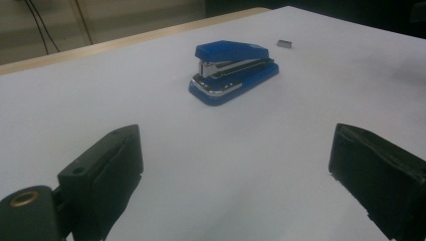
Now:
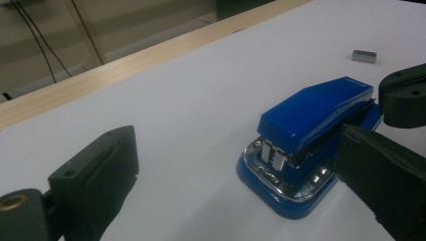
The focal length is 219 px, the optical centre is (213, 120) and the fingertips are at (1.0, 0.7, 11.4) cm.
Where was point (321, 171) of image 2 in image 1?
[229, 83]
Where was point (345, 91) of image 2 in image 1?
[245, 45]
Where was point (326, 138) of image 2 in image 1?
[235, 69]
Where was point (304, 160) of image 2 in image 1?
[221, 75]
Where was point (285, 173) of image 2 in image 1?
[209, 80]
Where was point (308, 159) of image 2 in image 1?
[223, 76]
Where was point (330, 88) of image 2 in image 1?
[237, 43]
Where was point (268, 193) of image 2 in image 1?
[202, 95]
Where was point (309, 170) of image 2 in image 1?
[224, 82]
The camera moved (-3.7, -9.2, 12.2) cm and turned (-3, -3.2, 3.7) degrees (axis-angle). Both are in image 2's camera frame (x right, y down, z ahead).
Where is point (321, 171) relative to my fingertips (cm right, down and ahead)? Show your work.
Same point in image 1: (229, 83)
Lens distortion: small
Corrected for the turn = (229, 83) rotated by (3, 3.2, -3.7) degrees = (239, 69)
Disparity in y = 69 − 171 = -102 px
Pixels from centre = 69 − 120 = -51 px
Depth = (focal length × move down − pixels from centre × move ahead) ÷ disparity = (219 × (-9.2) − (-51) × 12.2) ÷ (-102) = (-2014.8 − (-622.2)) ÷ (-102) = -1392.6 ÷ (-102) = 13.7 cm
Right of the camera = (x − centre x) × depth ÷ focal length = (321 − 213) × 13.7 ÷ 219 = 6.8 cm
Down from the camera = (y − centre y) × depth ÷ focal length = (171 − 120) × 13.7 ÷ 219 = 3.2 cm
Offset = (right, down, depth) − fingertips = (6.8, 3.2, 13.7) − (1.0, 0.7, 11.4) = (5.8, 2.5, 2.3) cm
Between the fingers? no
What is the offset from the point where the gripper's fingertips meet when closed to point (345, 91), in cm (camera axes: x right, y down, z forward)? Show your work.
Same point in image 1: (245, 45)
Lens distortion: small
Corrected for the turn = (245, 45) rotated by (3, 3.2, -3.7) degrees = (253, 29)
Disparity in x = 253 − 345 = -92 px
Pixels from centre = 253 − 213 = 40 px
Depth = (focal length × move right − pixels from centre × move ahead) ÷ disparity = (219 × (-3.7) − 40 × 12.2) ÷ (-92) = (-810.3 − 488) ÷ (-92) = -1298.3 ÷ (-92) = 14.1 cm
Right of the camera = (x − centre x) × depth ÷ focal length = (345 − 213) × 14.1 ÷ 219 = 8.5 cm
Down from the camera = (y − centre y) × depth ÷ focal length = (91 − 120) × 14.1 ÷ 219 = -1.9 cm
Offset = (right, down, depth) − fingertips = (8.5, -1.9, 14.1) − (1.0, 0.7, 11.4) = (7.5, -2.6, 2.7) cm
Between the fingers? no
